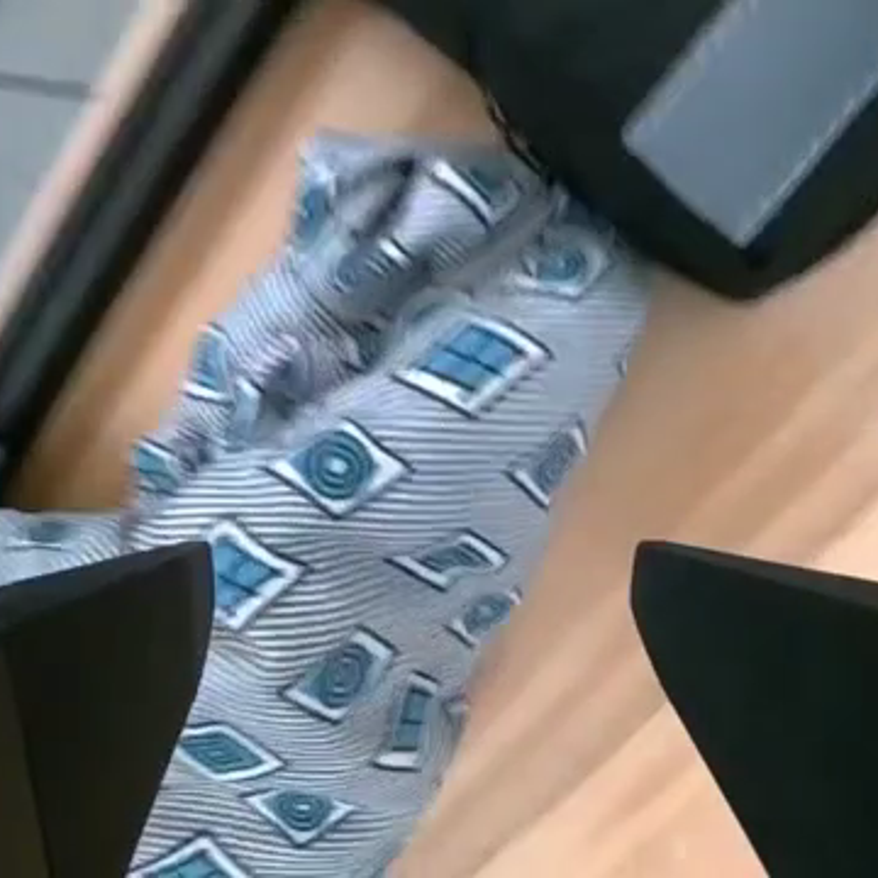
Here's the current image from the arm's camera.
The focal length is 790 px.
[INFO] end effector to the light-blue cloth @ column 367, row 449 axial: 1in
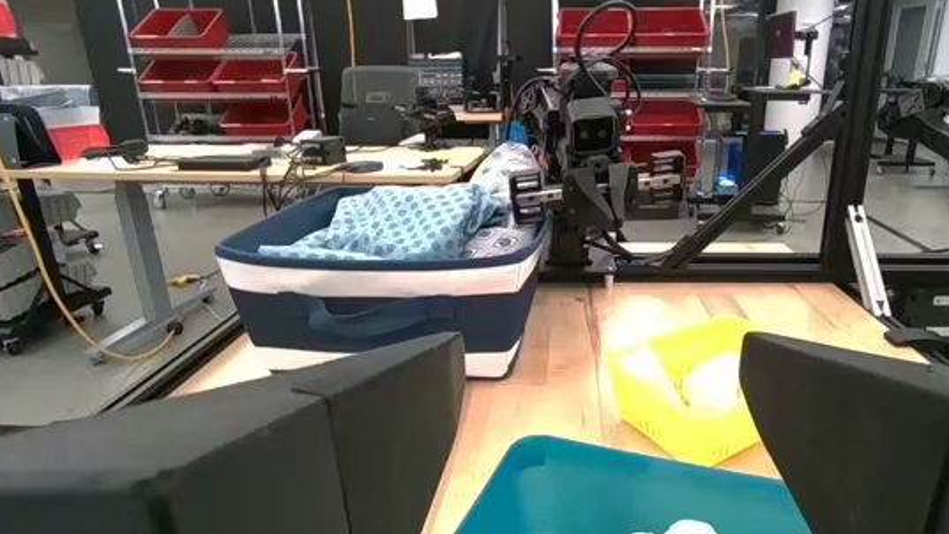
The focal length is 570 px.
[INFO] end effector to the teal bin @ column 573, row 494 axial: 7in
